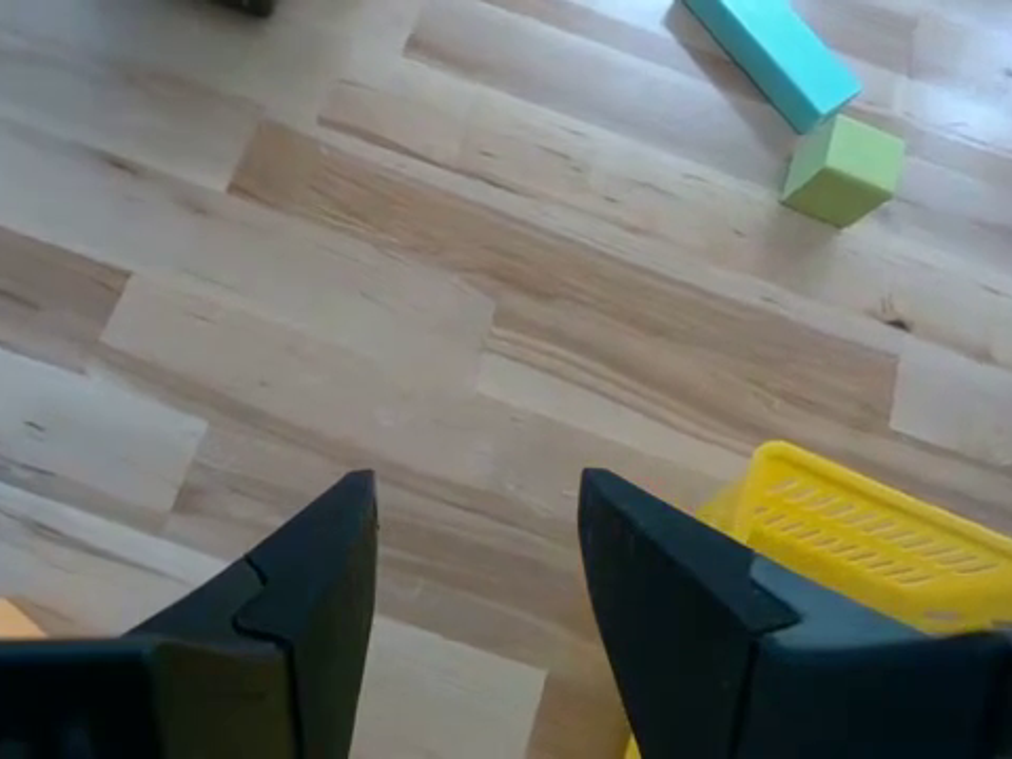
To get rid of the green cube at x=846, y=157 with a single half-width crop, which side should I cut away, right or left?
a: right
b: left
a
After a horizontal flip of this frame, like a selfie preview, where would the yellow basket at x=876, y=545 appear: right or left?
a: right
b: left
b
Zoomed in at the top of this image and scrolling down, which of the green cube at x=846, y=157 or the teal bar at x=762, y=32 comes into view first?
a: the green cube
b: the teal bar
b
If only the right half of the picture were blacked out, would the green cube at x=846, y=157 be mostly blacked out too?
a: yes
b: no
a
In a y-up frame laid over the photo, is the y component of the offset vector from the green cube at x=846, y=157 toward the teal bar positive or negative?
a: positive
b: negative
a
